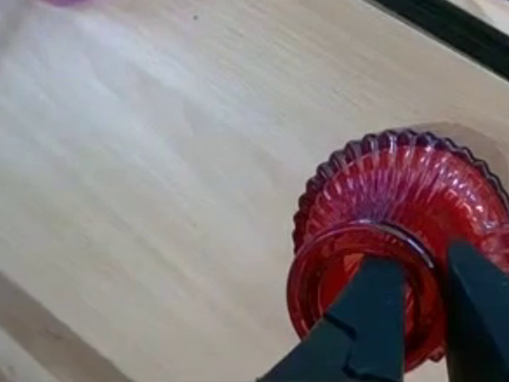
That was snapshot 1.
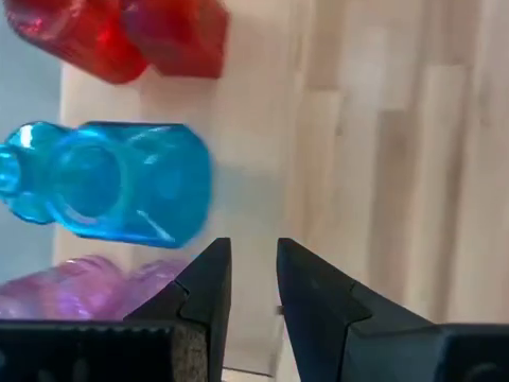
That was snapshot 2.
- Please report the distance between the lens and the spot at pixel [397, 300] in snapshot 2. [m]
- 0.384 m
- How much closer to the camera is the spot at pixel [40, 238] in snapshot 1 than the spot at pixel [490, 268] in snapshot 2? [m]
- 0.078 m
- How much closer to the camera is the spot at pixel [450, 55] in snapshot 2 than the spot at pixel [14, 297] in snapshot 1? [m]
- 0.108 m
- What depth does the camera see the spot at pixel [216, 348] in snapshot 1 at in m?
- 0.252 m
